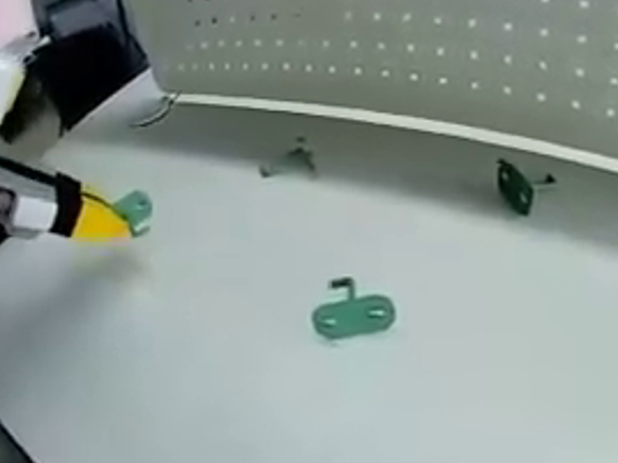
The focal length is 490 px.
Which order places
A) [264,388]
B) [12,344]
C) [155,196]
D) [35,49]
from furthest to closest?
[35,49] > [155,196] > [12,344] > [264,388]

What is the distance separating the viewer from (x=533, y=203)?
12.07 inches

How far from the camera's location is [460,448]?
0.204 m

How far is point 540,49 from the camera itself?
0.290 metres

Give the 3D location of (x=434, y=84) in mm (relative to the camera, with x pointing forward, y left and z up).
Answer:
(363, -95, 118)

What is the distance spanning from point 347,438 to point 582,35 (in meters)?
0.285

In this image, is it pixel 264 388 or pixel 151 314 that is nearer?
pixel 264 388

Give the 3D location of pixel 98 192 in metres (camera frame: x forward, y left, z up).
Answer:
(0.468, 0.218, 0.044)

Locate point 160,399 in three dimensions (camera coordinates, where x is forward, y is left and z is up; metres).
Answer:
(0.270, 0.092, -0.097)

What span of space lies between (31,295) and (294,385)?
0.273 meters

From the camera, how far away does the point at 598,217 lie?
0.284 meters

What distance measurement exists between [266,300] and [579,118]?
0.253 metres

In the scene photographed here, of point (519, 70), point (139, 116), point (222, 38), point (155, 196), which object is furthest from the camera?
point (139, 116)

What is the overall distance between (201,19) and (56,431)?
0.389 m

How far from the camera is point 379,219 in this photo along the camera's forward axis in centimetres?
33.1

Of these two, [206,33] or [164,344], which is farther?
[206,33]

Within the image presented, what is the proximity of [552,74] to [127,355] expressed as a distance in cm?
34.5

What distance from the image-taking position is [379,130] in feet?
1.355

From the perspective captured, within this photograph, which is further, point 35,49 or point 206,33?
point 35,49

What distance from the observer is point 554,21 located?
10.63 inches

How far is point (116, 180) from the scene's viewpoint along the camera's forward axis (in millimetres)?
474

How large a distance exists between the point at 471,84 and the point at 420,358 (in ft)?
0.705

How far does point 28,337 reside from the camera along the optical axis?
1.123ft
